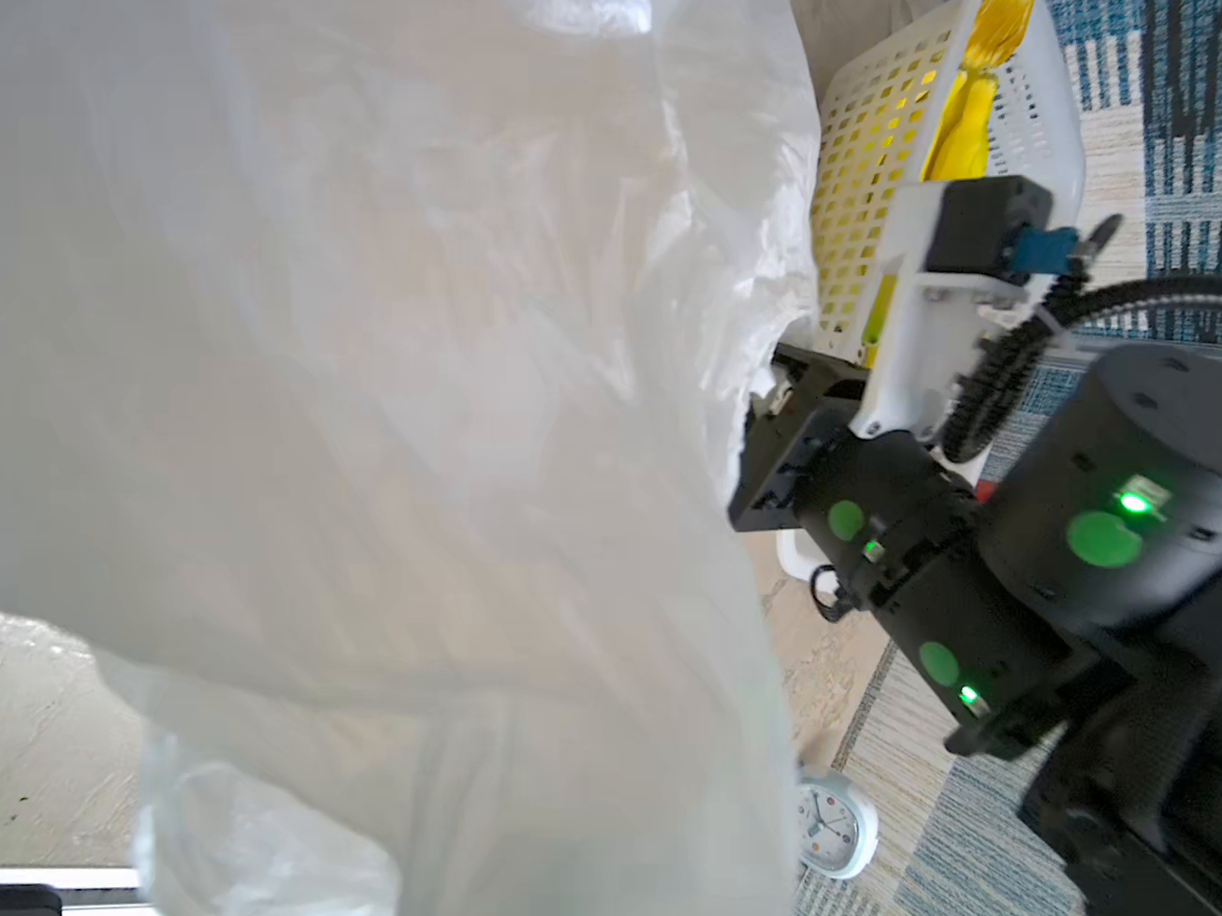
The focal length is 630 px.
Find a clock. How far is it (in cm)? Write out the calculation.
Position in the image: (839, 824)
Opposite edges: (834, 879), (839, 773)
Apparent size = √((839 - 834)² + (879 - 773)²) = 106 px
True size ≈ 11.3 cm
Distance = focal length × true size / apparent size = 630 × 11.3 / 106 = 67.2 cm
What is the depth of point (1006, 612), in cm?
20.4
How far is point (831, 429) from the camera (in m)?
0.26
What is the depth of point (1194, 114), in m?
0.53
